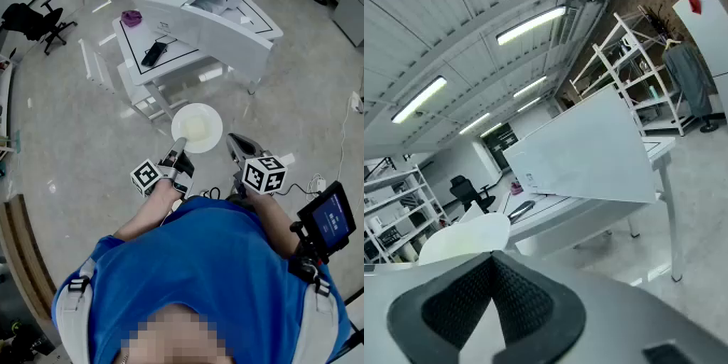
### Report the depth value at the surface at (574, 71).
4.72 meters, roughly.

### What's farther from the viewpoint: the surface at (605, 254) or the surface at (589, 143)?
the surface at (605, 254)

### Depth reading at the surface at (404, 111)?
About 1.81 meters.

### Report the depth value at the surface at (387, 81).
Maybe 1.35 meters.

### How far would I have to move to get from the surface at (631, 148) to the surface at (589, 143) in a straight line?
Just about 0.10 meters.

